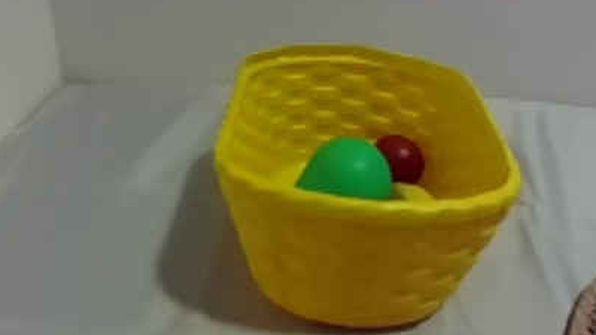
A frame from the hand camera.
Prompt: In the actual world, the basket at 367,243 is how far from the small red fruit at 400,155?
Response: 0.166 m

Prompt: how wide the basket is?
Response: 0.182 m

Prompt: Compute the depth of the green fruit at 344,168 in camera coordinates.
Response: 0.409 m

